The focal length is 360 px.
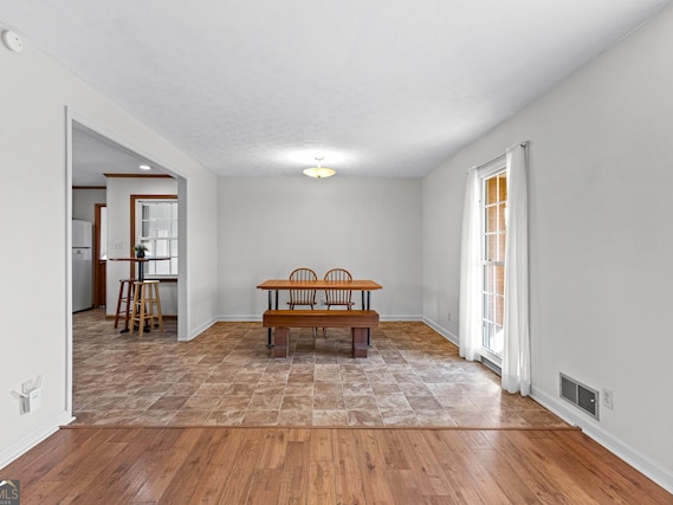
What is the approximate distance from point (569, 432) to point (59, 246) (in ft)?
12.0

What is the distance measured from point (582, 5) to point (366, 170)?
3.92 m

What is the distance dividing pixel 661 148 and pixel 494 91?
1253mm

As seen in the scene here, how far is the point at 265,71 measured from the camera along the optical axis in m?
2.50

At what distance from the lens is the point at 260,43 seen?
7.05 feet

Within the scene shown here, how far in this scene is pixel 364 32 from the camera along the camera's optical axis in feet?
6.76

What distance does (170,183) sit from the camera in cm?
628

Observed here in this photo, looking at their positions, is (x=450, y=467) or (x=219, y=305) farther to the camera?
(x=219, y=305)

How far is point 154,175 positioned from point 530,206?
5820 mm

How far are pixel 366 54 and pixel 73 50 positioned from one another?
1843 millimetres

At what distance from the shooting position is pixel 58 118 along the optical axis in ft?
7.79

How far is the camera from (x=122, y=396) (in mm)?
2938

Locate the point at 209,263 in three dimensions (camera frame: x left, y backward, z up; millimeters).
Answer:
(2042, -5717, -169)

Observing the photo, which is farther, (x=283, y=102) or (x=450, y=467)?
(x=283, y=102)

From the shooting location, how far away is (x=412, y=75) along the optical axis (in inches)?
102

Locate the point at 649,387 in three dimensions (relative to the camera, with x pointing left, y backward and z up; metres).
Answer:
(-1.68, -2.00, -0.72)

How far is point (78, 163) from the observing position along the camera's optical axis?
541cm

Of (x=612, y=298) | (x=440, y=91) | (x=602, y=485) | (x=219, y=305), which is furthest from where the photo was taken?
(x=219, y=305)

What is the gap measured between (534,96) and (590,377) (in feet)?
7.04

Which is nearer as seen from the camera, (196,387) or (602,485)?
(602,485)

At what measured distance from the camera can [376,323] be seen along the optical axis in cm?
418

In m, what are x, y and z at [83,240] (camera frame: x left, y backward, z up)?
(5.06, -7.00, 0.24)

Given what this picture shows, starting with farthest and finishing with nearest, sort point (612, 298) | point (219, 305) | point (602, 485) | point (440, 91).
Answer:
point (219, 305), point (440, 91), point (612, 298), point (602, 485)
